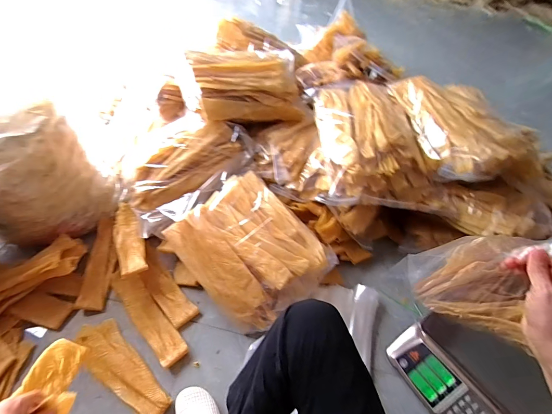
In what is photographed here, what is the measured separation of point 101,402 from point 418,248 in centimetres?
98.8

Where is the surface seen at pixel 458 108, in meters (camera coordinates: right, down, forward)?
(0.541, -0.291, 0.897)

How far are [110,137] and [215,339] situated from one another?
928 millimetres

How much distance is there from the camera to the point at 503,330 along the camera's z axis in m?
0.512

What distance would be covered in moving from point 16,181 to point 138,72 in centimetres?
88.8

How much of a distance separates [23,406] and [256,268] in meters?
0.509

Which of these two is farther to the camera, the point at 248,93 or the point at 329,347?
the point at 248,93

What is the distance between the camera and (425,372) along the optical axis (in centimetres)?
75.9

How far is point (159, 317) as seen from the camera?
83.9cm

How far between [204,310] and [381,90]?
95.6 cm

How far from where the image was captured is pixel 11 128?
2.523 feet

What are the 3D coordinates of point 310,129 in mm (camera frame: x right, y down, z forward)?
(123, -281, 1081)

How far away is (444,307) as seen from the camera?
63.3cm

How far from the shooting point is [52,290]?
2.801 ft

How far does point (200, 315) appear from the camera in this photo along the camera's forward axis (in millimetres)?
862

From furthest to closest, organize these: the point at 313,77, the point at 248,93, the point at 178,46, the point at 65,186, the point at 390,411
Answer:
the point at 178,46
the point at 313,77
the point at 248,93
the point at 65,186
the point at 390,411

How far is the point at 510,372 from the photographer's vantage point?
2.168 ft

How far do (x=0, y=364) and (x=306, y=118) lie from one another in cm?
115.8

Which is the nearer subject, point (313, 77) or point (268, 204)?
point (268, 204)

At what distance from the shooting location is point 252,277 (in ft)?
2.477

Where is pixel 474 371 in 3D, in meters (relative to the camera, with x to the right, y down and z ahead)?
(0.479, 0.397, 0.710)

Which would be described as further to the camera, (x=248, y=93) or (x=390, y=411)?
(x=248, y=93)

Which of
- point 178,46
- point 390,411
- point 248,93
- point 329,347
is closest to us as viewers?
point 329,347
